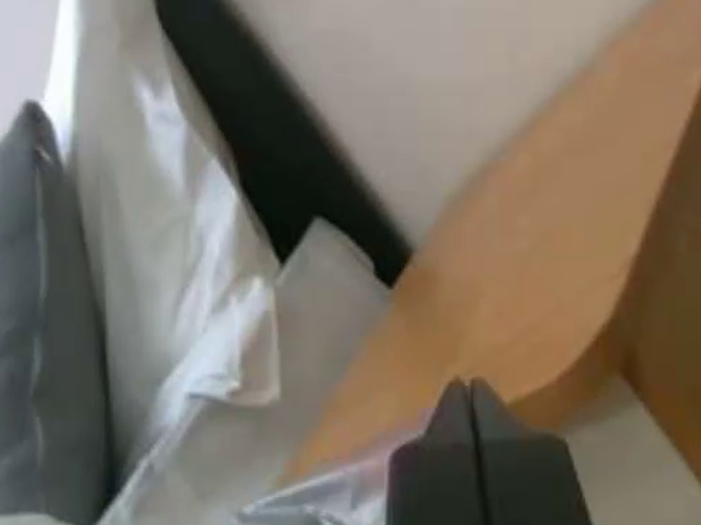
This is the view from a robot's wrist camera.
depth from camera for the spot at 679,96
Its depth is about 31.6 cm.
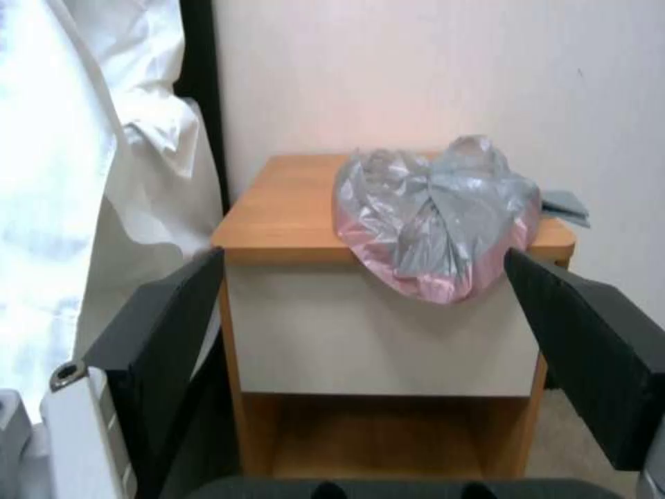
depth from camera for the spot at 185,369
Its depth is about 9.7 cm.
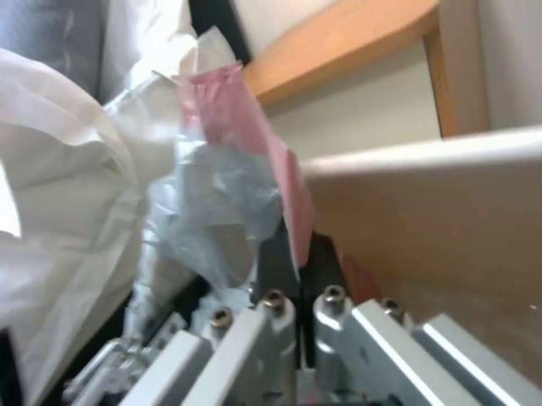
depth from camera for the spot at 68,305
Its depth is about 35.9 cm.
